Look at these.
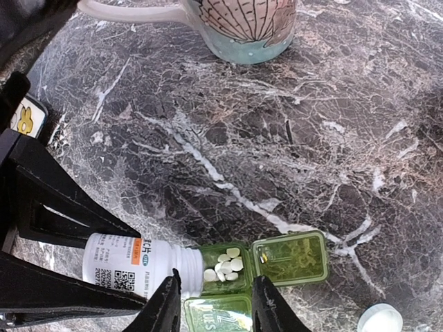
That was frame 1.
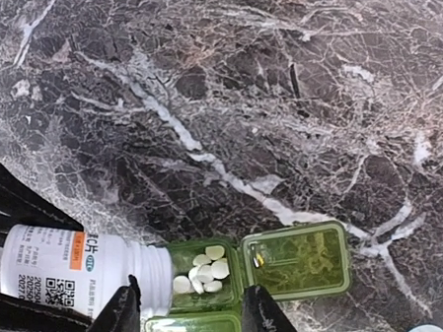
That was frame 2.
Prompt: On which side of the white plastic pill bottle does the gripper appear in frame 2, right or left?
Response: right

